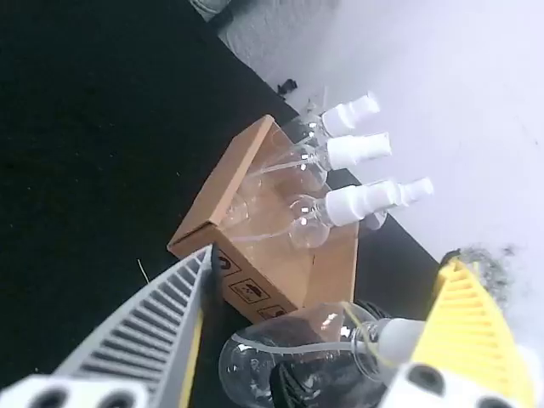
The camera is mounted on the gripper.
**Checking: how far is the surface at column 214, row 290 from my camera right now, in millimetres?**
121 millimetres

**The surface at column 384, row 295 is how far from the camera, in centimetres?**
49.3 centimetres

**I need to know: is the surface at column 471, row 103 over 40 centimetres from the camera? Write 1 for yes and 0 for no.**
1

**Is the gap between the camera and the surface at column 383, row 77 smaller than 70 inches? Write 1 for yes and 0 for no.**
1

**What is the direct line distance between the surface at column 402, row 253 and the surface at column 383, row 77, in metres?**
0.707 metres

